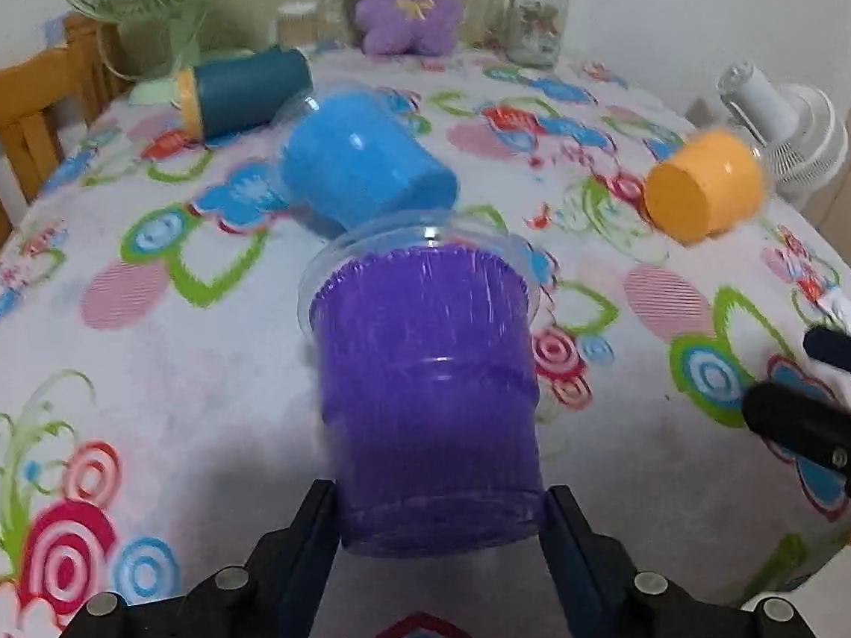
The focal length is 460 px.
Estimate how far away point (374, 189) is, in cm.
18.3
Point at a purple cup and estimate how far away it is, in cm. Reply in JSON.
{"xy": [417, 307], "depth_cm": 11.0}
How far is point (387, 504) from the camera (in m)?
0.097
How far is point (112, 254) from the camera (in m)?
0.216
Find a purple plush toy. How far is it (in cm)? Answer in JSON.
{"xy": [422, 4], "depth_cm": 42.7}
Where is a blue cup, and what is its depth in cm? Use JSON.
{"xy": [347, 156], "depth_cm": 18.6}
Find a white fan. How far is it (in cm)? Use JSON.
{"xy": [795, 152], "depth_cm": 55.4}
